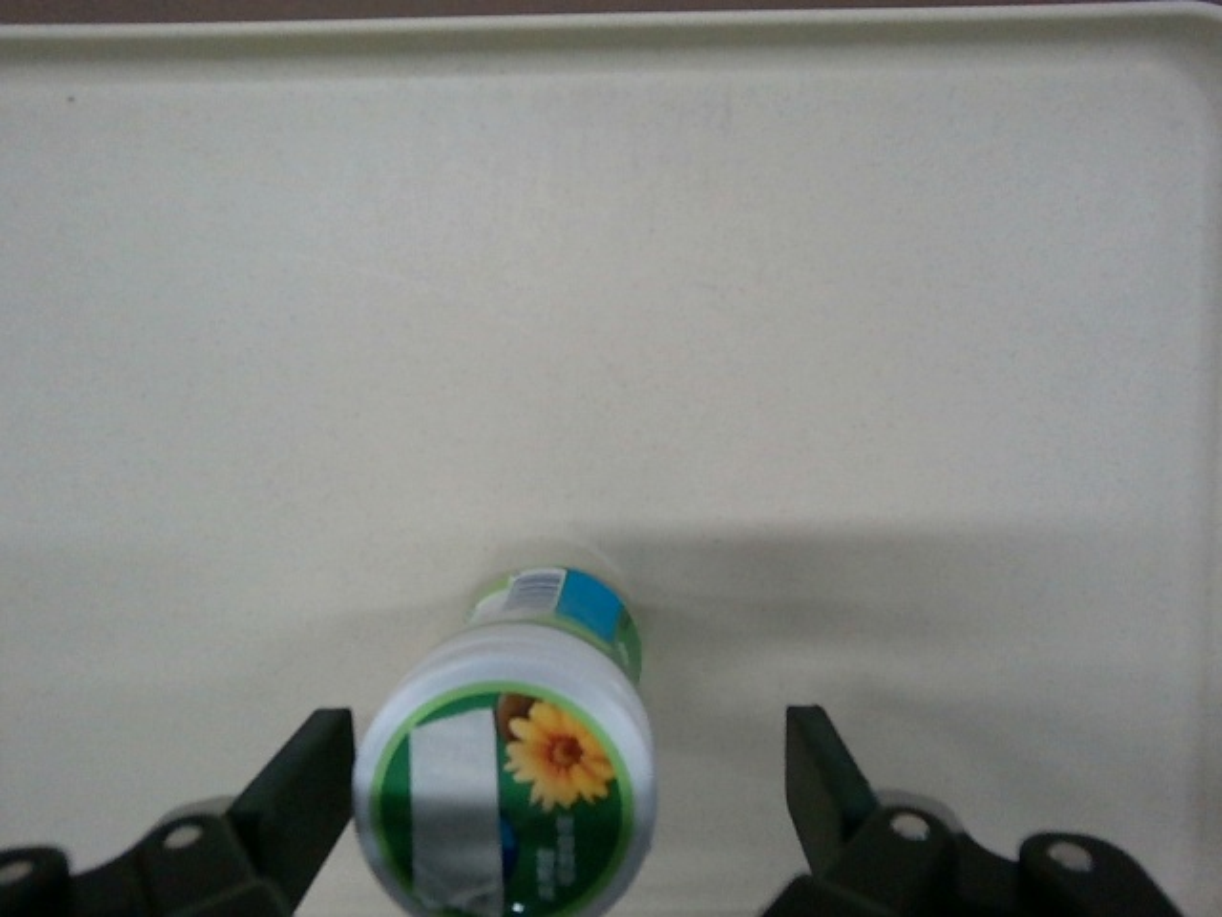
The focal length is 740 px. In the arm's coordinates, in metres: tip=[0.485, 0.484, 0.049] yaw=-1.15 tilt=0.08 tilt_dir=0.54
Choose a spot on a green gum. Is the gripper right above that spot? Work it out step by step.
Green gum: at (512, 770)
Going straight down, the gripper lands at: (573, 712)
Gap right in the image ≈ -0.009 m
Gap up in the image ≈ 0.000 m
Image right, in the arm's axes = (cos(yaw), sin(yaw)) = (cos(-1.15), sin(-1.15)) = (0.408, -0.913)
Image up, in the arm's axes = (-sin(yaw), cos(yaw)) = (0.913, 0.408)
Move = gap right × image right + gap up × image up = -0.009 × (0.408, -0.913) + 0.000 × (0.913, 0.408) = (-0.004, 0.008) m
Goal = tip + move = (0.485, 0.484) + (-0.004, 0.008) = (0.481, 0.492) m
Distance to move = √((-0.004)² + 0.008²) = 0.009 m
Lined up (within 0.02 m)? 0.009 < 0.02, so yes
